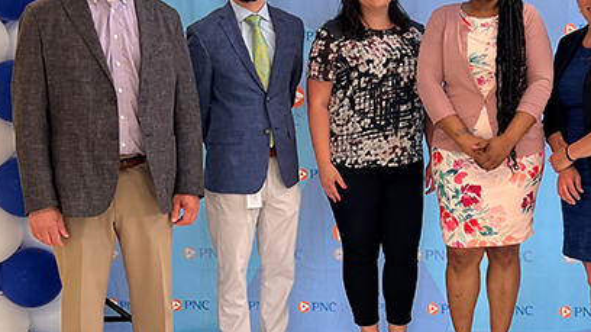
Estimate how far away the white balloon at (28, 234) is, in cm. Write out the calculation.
Edges: (21, 217), (47, 250)
Real span ≈ 15.3 cm
Apparent span = √((47 - 21)² + (250 - 217)²) = 42 px
Focal length ≈ 740 px
Depth = focal length × real span / apparent span = 740 × 15.3 / 42 = 269.6 cm
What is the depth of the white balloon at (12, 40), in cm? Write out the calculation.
Edges: (12, 21), (9, 59)
Real span ≈ 13.5 cm
Apparent span = √((12 - 9)² + (59 - 21)²) = 38 px
Depth = focal length × real span / apparent span = 740 × 13.5 / 38 = 262.9 cm
